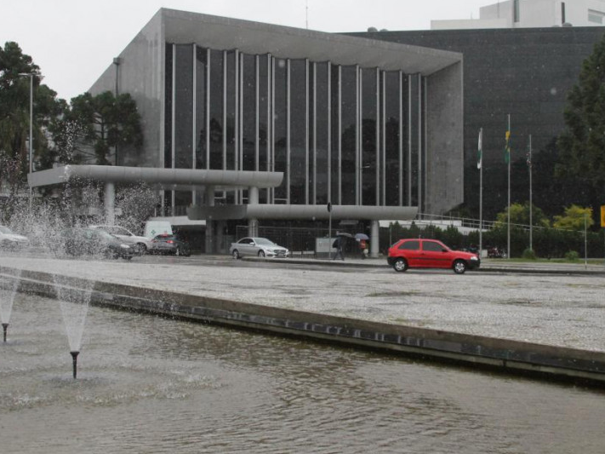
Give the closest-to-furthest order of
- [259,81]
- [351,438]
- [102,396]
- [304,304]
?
[351,438]
[102,396]
[304,304]
[259,81]

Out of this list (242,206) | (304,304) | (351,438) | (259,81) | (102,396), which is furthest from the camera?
(259,81)

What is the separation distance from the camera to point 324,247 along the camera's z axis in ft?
166

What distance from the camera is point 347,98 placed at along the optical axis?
252 feet

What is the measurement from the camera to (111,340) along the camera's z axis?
11.3 metres

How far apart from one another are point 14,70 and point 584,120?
40002mm

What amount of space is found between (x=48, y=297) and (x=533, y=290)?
12.0m

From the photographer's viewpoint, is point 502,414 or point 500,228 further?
point 500,228

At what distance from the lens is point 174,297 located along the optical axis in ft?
48.2

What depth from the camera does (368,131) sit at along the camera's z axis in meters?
77.1

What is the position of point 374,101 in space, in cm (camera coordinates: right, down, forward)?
(726, -1255, 7797)

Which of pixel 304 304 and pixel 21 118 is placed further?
pixel 21 118

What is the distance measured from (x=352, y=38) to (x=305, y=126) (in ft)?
30.4

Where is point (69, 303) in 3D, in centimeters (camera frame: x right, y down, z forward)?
(-493, 162, 1648)

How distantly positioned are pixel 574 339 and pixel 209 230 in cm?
4698

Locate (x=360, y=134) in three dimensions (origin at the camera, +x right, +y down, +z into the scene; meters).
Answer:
(5.72, -9.16, 76.72)

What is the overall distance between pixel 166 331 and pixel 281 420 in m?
6.08

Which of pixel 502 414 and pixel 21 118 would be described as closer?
pixel 502 414

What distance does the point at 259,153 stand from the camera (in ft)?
235

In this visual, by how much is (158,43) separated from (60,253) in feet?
94.2

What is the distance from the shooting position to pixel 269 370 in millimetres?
9094

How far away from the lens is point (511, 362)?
8.84m

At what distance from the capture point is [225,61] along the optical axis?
231 feet
